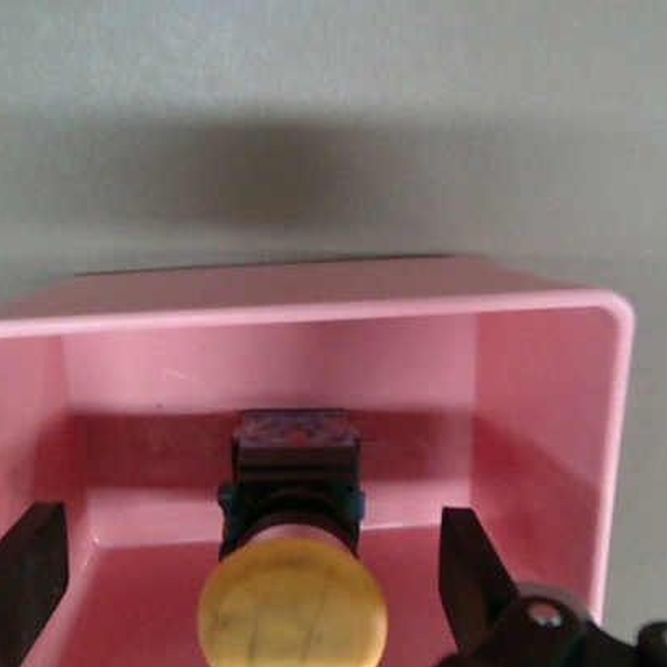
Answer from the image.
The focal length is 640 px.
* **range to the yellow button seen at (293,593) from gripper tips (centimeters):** 4.2
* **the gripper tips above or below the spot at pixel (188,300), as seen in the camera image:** below
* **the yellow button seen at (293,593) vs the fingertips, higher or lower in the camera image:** lower
